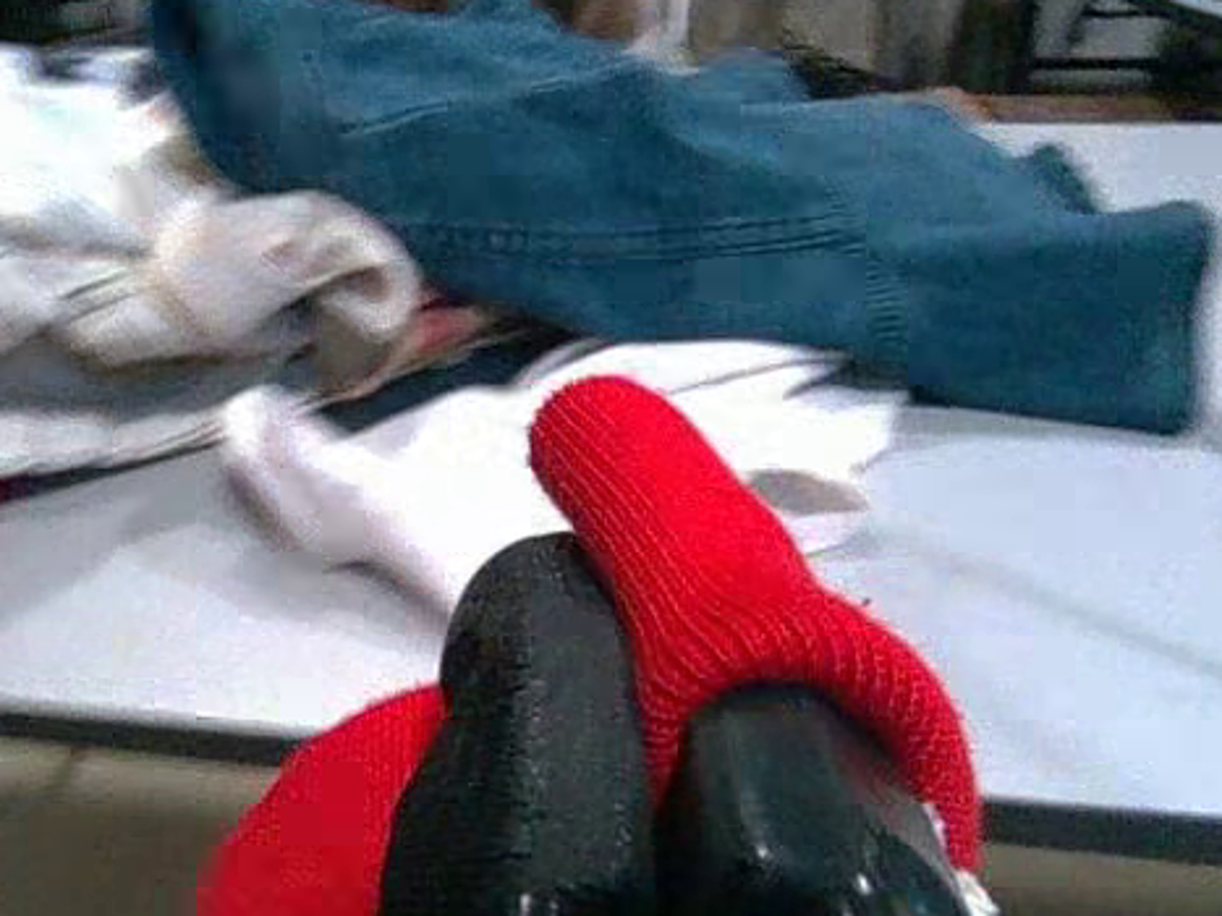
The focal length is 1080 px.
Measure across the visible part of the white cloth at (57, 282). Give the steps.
Physical size ≈ 13.8 cm
Endpoints: (57, 82), (57, 469)
Size in pixels = 469 - 82 = 387 px
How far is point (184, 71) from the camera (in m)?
0.333
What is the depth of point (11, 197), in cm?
33.2
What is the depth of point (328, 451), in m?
0.329
